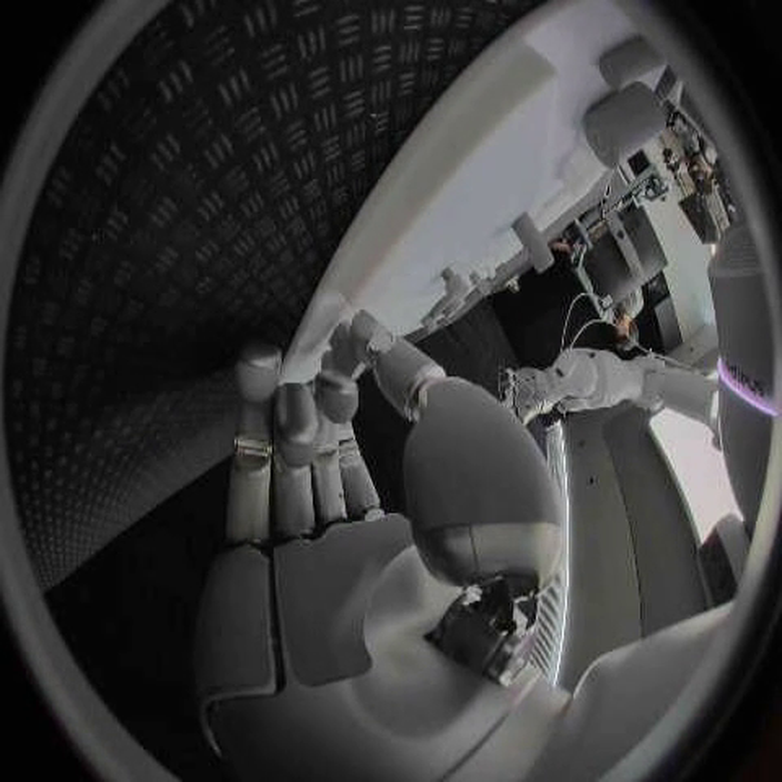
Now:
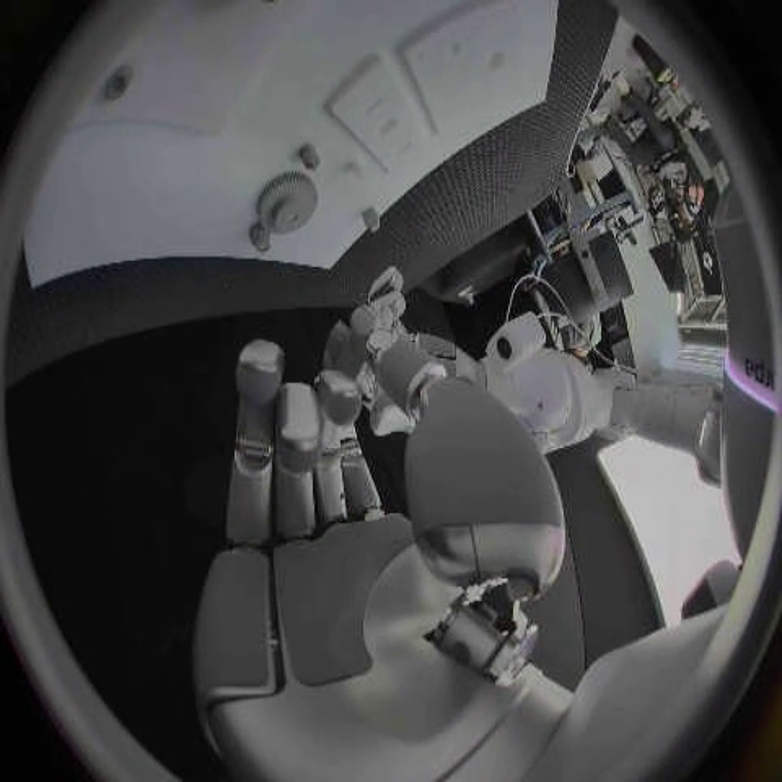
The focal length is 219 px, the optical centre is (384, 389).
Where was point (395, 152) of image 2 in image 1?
[510, 259]
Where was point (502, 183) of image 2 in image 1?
[559, 226]
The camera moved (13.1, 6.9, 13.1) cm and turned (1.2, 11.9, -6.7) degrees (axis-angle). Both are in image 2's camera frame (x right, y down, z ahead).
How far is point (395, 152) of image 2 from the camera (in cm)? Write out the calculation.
Match in image 1: (510, 259)
Lens distortion: too large to triangulate
Depth: about 17.8 cm
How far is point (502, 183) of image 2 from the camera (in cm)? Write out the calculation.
Match in image 1: (559, 226)
Lens distortion: too large to triangulate
Depth: about 31.7 cm
